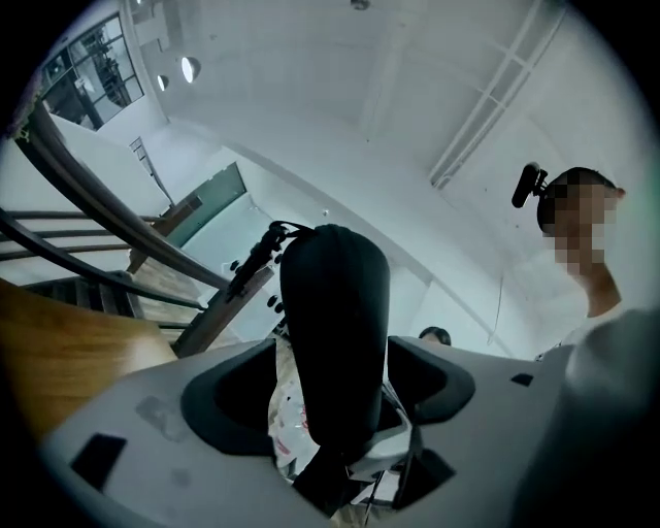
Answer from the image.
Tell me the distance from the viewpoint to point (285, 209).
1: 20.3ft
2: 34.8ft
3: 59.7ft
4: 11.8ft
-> 4
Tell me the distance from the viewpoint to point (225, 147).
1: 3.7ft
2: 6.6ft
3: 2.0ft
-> 2
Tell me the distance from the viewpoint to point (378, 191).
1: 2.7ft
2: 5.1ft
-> 2
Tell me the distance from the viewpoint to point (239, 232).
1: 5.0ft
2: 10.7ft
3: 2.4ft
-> 2
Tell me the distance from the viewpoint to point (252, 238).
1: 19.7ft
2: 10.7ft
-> 2
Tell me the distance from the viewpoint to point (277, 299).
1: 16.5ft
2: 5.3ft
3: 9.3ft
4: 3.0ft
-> 3
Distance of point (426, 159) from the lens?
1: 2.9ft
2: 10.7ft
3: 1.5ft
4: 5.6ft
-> 4
